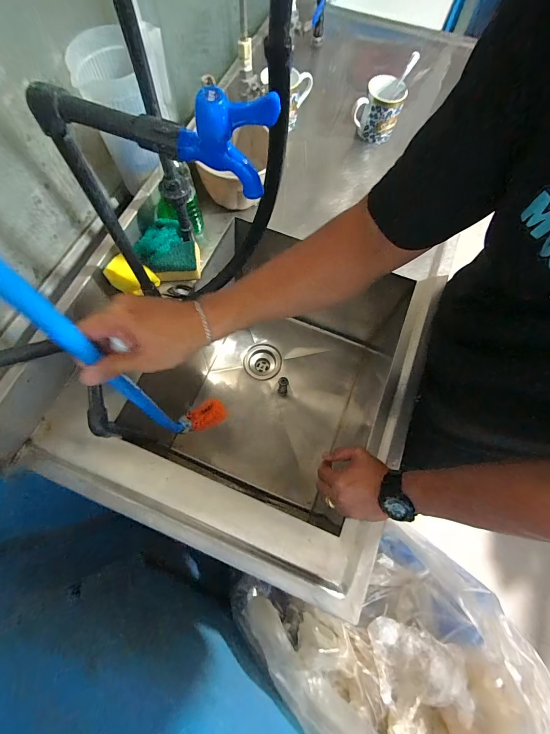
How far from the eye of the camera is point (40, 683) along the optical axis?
369mm

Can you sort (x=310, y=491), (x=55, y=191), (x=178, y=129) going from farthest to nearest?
(x=310, y=491) → (x=55, y=191) → (x=178, y=129)

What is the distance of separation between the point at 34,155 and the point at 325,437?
2.819 ft

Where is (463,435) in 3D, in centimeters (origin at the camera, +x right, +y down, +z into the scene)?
(31.9, 11.5, 53.4)

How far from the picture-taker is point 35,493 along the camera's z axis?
60.0 cm

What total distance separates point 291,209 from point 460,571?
806 millimetres

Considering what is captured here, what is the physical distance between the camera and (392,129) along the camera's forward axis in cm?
74.8

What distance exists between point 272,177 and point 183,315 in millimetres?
247

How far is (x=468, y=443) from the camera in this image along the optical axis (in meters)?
0.53

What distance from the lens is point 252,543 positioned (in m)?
0.49

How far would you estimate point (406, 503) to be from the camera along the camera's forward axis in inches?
17.65

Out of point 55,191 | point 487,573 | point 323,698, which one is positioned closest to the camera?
point 323,698

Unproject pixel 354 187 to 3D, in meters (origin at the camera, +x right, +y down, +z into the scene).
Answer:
(0.185, -0.417, 0.732)

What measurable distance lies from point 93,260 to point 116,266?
0.04 m

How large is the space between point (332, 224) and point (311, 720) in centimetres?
72.5

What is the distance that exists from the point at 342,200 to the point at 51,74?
558mm

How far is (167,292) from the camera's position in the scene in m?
0.63

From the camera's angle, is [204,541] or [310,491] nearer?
[204,541]

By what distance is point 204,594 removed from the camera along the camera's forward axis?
2.326 feet

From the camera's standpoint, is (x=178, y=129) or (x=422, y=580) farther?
(x=422, y=580)

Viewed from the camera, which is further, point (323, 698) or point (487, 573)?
point (487, 573)

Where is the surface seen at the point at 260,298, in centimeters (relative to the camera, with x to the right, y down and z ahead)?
(-1.6, -7.8, 35.9)

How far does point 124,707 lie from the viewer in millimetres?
390
